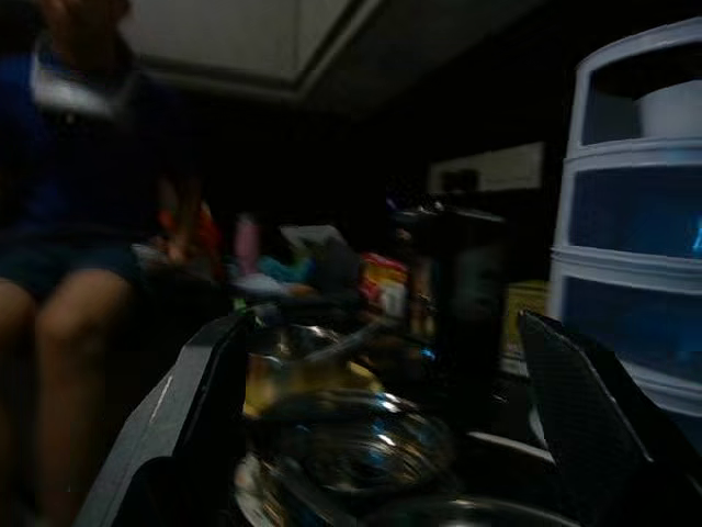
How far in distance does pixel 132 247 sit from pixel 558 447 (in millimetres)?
1029

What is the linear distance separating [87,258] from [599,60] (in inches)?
36.97

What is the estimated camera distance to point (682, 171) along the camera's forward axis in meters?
0.390

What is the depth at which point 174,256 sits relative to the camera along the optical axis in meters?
0.982

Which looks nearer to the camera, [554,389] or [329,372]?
[554,389]

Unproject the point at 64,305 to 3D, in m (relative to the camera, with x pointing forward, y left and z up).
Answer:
(0.778, 0.506, -0.092)

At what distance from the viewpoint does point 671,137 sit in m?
0.363

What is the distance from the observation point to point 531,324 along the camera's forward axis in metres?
0.101

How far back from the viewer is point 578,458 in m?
0.082

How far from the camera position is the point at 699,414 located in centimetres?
34.6

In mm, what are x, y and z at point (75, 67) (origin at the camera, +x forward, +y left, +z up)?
(952, 594, 399)

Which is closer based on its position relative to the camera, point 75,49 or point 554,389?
point 554,389

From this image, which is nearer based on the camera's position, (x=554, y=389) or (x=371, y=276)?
(x=554, y=389)

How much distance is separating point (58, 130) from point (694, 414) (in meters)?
1.145

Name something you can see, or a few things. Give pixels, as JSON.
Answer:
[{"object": "seated person", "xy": [66, 220]}]

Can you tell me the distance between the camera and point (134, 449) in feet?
0.219

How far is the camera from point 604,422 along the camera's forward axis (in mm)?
75

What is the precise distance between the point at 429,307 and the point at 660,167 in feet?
1.266
